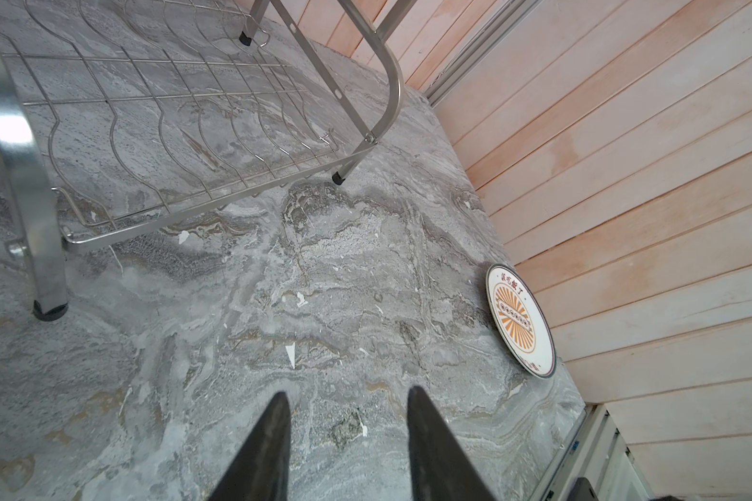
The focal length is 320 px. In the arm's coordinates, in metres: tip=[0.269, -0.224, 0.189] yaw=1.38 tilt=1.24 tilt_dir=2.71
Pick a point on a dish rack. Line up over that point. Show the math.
Dish rack: at (167, 119)
Spot straight below the gripper: (190, 457)
Error right in the image: about -0.100 m
Error up in the image: about 0.250 m
Image right, in the arm's axes = (cos(yaw), sin(yaw)) = (cos(1.38), sin(1.38)) = (0.190, 0.982)
Image up, in the arm's axes = (-sin(yaw), cos(yaw)) = (-0.982, 0.190)
Move = error right * image right + error up * image up = -0.100 * (0.190, 0.982) + 0.250 * (-0.982, 0.190) = (-0.265, -0.051) m
Goal = tip + move = (0.269, -0.224) + (-0.265, -0.051) = (0.004, -0.275) m
Length of the move = sqrt((-0.265)^2 + (-0.051)^2) = 0.270 m
Lined up before the move (within 0.02 m)? 0.270 >= 0.02, so no
